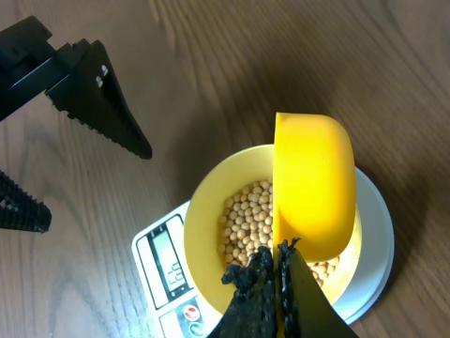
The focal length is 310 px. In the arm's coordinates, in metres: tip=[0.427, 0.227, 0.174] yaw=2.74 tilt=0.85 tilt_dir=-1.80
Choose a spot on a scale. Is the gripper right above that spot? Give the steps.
Scale: pixel (186, 317)
Going straight down, the gripper lands at: (307, 290)
Gap right in the image ≈ -0.100 m
Gap up in the image ≈ -0.023 m
Image right, in the arm's axes = (cos(yaw), sin(yaw)) = (cos(2.74), sin(2.74)) = (-0.920, 0.391)
Image up, in the arm's axes = (-sin(yaw), cos(yaw)) = (-0.391, -0.920)
Move = gap right × image right + gap up × image up = -0.100 × (-0.920, 0.391) + (-0.023) × (-0.391, -0.920) = (0.101, -0.018) m
Target = tip + move = (0.427, 0.227) + (0.101, -0.018) = (0.528, 0.209) m
Distance to move = √(0.101² + (-0.018)²) = 0.103 m
Lined up (within 0.02 m)? 0.103 ≥ 0.02, so no
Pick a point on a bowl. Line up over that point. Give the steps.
Bowl: pixel (246, 168)
Going straight down, the gripper lands at: (307, 290)
Gap right in the image ≈ -0.037 m
Gap up in the image ≈ 0.082 m
Image right, in the arm's axes = (cos(yaw), sin(yaw)) = (cos(2.74), sin(2.74)) = (-0.920, 0.391)
Image up, in the arm's axes = (-sin(yaw), cos(yaw)) = (-0.391, -0.920)
Move = gap right × image right + gap up × image up = -0.037 × (-0.920, 0.391) + 0.082 × (-0.391, -0.920) = (0.002, -0.090) m
Target = tip + move = (0.427, 0.227) + (0.002, -0.090) = (0.429, 0.137) m
Distance to move = √(0.002² + (-0.090)²) = 0.090 m
Lined up before moving (within 0.02 m)? 0.090 ≥ 0.02, so no
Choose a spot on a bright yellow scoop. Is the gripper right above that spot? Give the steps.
Bright yellow scoop: pixel (314, 167)
Going straight down, the gripper lands at: (307, 290)
Gap right in the image ≈ 0.016 m
Gap up in the image ≈ 0.039 m
Image right, in the arm's axes = (cos(yaw), sin(yaw)) = (cos(2.74), sin(2.74)) = (-0.920, 0.391)
Image up, in the arm's axes = (-sin(yaw), cos(yaw)) = (-0.391, -0.920)
Move = gap right × image right + gap up × image up = 0.016 × (-0.920, 0.391) + 0.039 × (-0.391, -0.920) = (-0.030, -0.030) m
Target = tip + move = (0.427, 0.227) + (-0.030, -0.030) = (0.397, 0.197) m
Distance to move = √((-0.030)² + (-0.030)²) = 0.042 m
Lined up (within 0.02 m)? 0.042 ≥ 0.02, so no
